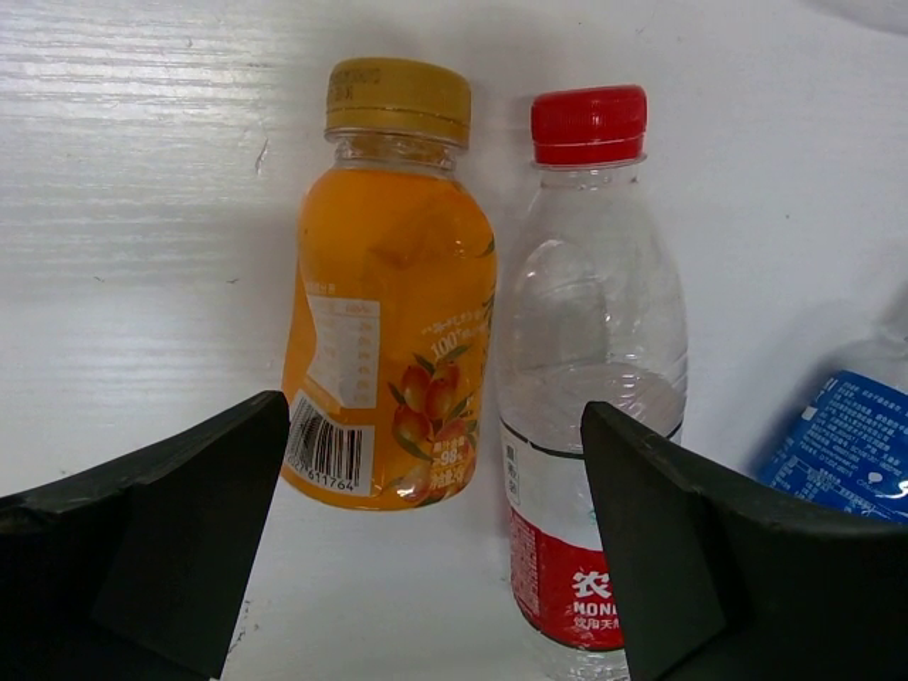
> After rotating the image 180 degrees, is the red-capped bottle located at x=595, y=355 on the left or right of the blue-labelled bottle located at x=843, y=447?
right
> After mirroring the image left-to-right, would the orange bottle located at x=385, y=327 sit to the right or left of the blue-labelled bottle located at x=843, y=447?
right
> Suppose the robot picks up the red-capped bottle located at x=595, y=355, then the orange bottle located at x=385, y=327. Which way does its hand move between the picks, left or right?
left
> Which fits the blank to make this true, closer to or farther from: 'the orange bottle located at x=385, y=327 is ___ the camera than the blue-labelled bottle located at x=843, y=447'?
closer to
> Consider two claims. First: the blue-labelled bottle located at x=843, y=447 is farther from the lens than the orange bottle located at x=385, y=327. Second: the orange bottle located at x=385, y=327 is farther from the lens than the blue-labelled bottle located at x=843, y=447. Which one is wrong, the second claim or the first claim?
the second claim
